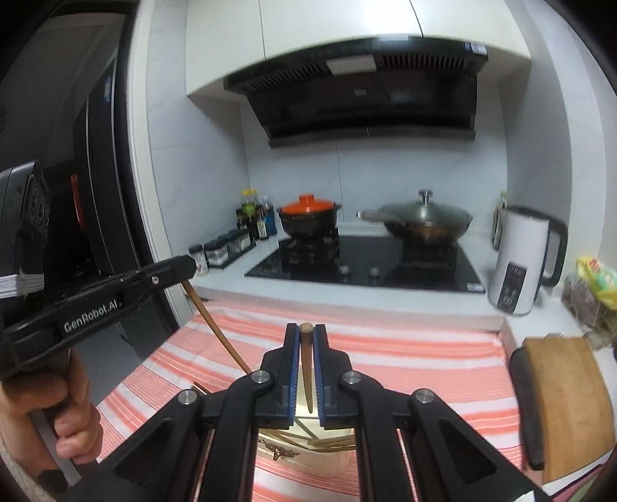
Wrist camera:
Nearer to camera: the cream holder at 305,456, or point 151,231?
The cream holder at 305,456
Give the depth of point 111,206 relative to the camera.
~748 millimeters
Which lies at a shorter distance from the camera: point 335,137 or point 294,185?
Point 335,137
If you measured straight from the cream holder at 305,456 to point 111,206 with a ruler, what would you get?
~1104 millimeters
